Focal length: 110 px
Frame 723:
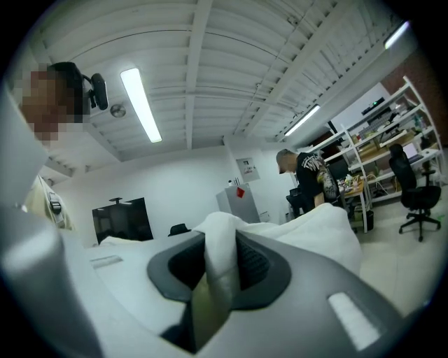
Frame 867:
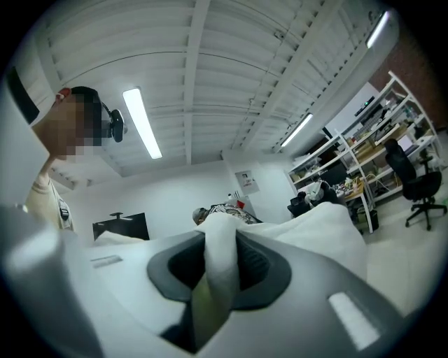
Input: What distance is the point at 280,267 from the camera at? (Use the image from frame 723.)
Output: ~5.3cm
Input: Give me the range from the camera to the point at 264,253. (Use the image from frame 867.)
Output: ~6.6cm
